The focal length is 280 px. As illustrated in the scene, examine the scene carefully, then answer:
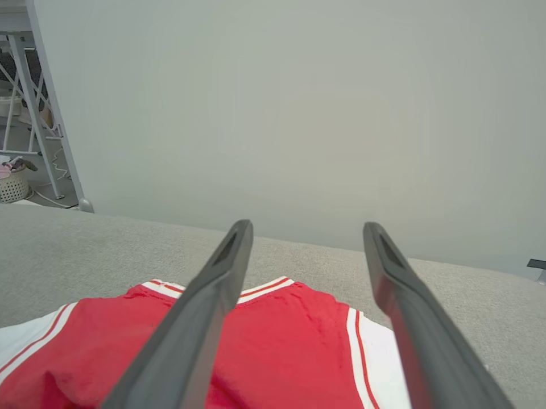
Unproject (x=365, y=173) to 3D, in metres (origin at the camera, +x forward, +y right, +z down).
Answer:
(0.560, 0.191, -0.064)

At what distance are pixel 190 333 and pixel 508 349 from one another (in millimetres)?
351

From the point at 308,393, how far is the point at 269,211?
1.593ft

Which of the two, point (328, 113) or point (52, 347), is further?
point (328, 113)

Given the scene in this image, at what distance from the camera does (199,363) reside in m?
0.064

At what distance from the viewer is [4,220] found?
484mm

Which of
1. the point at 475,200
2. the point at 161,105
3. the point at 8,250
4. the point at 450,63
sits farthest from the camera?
the point at 161,105

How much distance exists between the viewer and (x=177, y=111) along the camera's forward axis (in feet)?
2.076

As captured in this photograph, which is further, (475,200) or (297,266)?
(475,200)

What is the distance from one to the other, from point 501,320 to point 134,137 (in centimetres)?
77.9

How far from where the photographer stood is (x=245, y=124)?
1.954 feet

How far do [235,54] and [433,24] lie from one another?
13.84 inches

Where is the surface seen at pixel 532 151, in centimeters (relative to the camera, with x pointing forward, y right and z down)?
(45.0, 46.4, -9.5)

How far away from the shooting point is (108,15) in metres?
0.586

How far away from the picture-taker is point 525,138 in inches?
17.50

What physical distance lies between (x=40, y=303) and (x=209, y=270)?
13.05 inches

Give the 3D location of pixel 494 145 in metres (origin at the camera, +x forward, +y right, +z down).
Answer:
(0.466, 0.401, -0.107)

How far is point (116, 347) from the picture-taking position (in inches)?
8.79

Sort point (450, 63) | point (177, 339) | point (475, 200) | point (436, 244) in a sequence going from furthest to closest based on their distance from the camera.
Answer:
point (436, 244), point (475, 200), point (450, 63), point (177, 339)

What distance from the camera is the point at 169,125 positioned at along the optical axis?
0.654m

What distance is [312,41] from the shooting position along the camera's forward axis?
1.608ft

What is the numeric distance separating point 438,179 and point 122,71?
0.706m
